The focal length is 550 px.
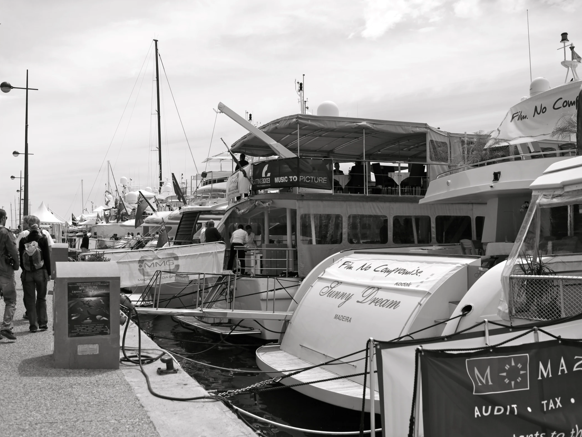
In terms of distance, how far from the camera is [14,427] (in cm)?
466

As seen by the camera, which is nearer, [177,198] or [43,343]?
[43,343]

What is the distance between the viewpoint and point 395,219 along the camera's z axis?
16226 mm

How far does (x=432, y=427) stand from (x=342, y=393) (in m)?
3.78

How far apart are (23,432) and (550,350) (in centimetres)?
437

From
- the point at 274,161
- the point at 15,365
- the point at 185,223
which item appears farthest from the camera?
the point at 185,223

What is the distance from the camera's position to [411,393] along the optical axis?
4421 mm

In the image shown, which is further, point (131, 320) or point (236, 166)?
point (236, 166)

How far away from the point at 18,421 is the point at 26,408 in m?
0.38

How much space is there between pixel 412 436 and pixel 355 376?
177 inches

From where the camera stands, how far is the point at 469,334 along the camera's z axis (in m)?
4.72

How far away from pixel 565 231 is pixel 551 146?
9977mm

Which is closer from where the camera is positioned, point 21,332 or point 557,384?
point 557,384

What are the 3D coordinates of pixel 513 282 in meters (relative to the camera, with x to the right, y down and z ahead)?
(2.76, 0.80, 6.87)

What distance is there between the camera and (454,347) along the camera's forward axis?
4698 mm

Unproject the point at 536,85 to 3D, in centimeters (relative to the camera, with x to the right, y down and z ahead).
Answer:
(691, -375, 1562)

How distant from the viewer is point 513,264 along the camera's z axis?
707cm

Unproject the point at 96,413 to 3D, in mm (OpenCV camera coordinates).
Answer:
(-1849, 1852, 5161)

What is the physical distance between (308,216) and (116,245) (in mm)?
21799

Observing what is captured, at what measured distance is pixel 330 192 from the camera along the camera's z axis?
15.3 metres

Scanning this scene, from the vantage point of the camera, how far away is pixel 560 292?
6328mm

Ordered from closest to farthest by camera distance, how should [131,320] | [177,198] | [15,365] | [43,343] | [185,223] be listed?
[15,365] < [43,343] < [131,320] < [185,223] < [177,198]

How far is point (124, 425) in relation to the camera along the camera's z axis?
490 cm
